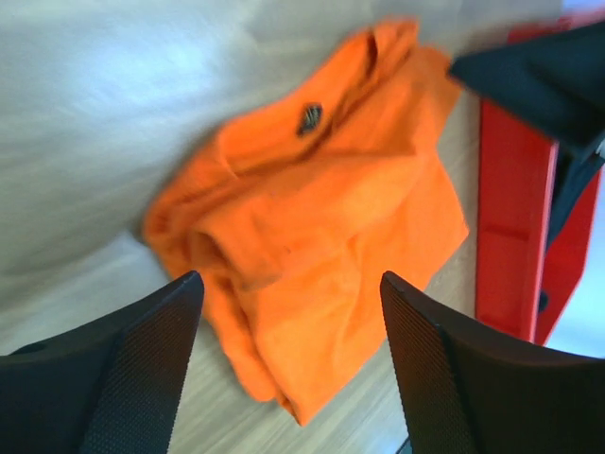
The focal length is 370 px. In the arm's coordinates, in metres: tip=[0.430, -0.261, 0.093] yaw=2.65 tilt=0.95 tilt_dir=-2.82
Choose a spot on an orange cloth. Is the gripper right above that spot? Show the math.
Orange cloth: at (290, 222)
Spot straight below the gripper: (253, 264)
Error right in the image ≈ 0.022 m
Error up in the image ≈ 0.016 m
Image right, in the arm's axes = (cos(yaw), sin(yaw)) = (cos(2.65), sin(2.65)) = (-0.882, 0.472)
Image up, in the arm's axes = (-sin(yaw), cos(yaw)) = (-0.472, -0.882)
Move = error right × image right + error up × image up = 0.022 × (-0.882, 0.472) + 0.016 × (-0.472, -0.882) = (-0.027, -0.004) m
Target = tip + move = (0.430, -0.261) + (-0.027, -0.004) = (0.403, -0.265) m
Length of the move = √((-0.027)² + (-0.004)²) = 0.027 m
Lined up (within 0.02 m)? 0.027 ≥ 0.02, so no
